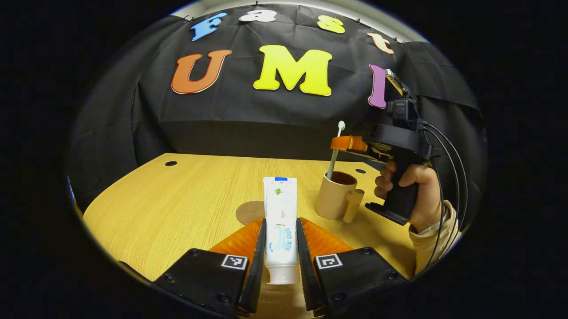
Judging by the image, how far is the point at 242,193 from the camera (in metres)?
0.339

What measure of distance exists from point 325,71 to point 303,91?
17.5 cm

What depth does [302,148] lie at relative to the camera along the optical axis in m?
0.630

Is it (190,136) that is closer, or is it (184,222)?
(184,222)

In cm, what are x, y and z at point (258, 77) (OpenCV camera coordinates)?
(-10.0, -40.8, 49.6)

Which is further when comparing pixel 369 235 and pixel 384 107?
pixel 384 107

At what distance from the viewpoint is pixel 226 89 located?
0.486m

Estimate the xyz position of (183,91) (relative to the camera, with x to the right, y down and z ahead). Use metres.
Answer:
(-0.436, -0.353, 0.436)

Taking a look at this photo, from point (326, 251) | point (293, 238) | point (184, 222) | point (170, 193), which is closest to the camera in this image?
point (326, 251)

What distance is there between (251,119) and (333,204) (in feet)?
1.539

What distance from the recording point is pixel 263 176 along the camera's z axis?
1.475ft

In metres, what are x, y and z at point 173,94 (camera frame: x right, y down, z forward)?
(-0.490, -0.350, 0.424)

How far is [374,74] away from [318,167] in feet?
2.145

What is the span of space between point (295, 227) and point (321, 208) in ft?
0.586

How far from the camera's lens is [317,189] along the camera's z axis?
39.8cm

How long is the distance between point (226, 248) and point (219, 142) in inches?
21.85

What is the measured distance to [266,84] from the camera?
1.672ft

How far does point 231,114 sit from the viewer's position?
52.3cm

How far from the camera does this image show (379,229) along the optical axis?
228mm

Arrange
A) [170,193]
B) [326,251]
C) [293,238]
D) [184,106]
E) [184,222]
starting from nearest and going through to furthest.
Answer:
[326,251]
[293,238]
[184,222]
[170,193]
[184,106]

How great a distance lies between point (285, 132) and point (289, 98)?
0.564 feet

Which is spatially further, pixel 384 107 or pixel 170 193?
pixel 384 107

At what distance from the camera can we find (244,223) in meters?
0.239
